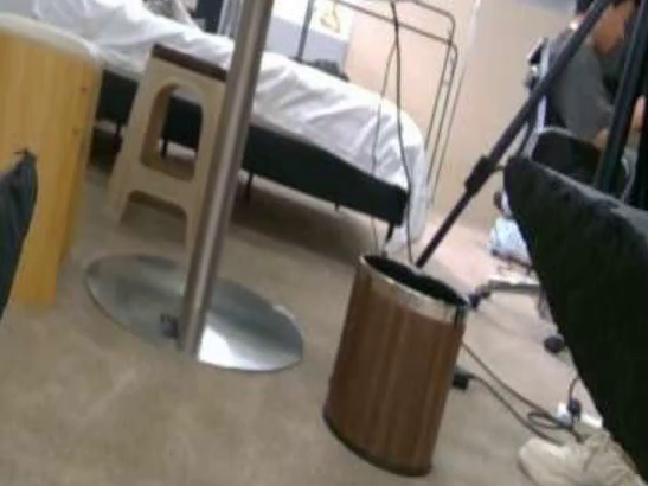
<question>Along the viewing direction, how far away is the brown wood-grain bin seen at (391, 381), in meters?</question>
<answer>0.956</answer>
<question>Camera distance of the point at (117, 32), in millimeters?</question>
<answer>2055</answer>
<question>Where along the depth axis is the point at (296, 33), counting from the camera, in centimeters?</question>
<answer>442.6</answer>
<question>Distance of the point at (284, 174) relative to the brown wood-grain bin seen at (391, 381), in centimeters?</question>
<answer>125.6</answer>
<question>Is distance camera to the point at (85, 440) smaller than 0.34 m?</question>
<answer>no</answer>
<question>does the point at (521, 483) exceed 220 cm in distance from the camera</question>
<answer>no</answer>
